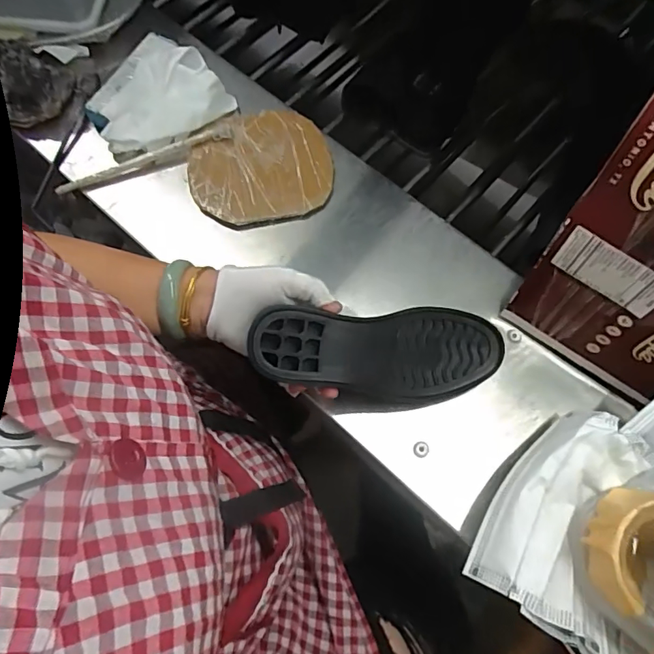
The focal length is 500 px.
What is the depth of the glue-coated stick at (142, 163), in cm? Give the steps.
Edge pixels: (59, 194), (230, 129)
Physical size ≈ 20.1 cm
Size in the image = √((230 - 59)² + (194 - 129)²) = 183 px
Distance from the camera = focal length × physical size / size in the image = 500 × 20.1 / 183 = 54.9 cm
